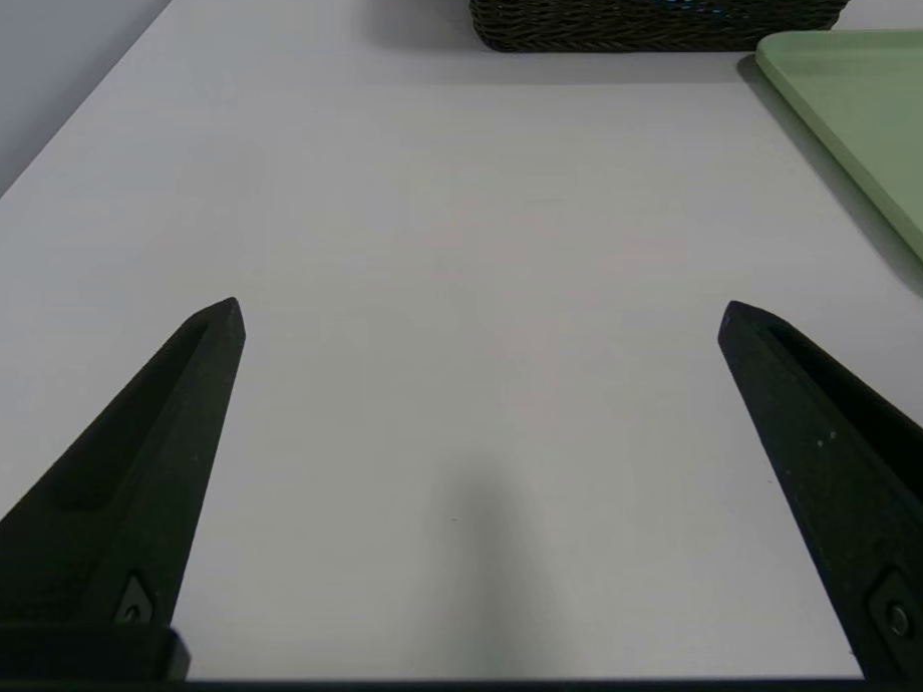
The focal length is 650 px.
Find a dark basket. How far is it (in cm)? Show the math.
Pixel: (602, 11)
Endpoints: (472, 10), (841, 10)
Size in pixels = 841 - 472 = 369 px
Physical size: about 23.7 cm
Depth = focal length * physical size / size in pixels = 650 * 23.7 / 369 = 41.7 cm
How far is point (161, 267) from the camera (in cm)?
28.5
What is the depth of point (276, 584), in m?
0.18
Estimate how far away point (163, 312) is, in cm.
26.3
